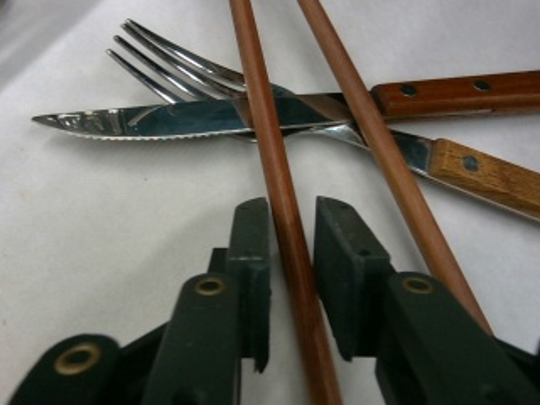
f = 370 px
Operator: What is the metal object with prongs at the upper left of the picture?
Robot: A fork
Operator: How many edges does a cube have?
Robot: Twelve
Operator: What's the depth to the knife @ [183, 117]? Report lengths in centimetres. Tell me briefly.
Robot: Looks like 11.0 cm.
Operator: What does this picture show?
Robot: A dark gripper reaches toward a pair of brown chopsticks that lie across a knife and fork on a white surface.
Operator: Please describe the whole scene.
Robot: A serrated knife and a fork, both with wooden handles, lie crossed on a pale surface. Two thin brown wooden sticks, like chopsticks, run over them toward the bottom of the picture. The dark jaws of a gripper are open around one of the sticks.
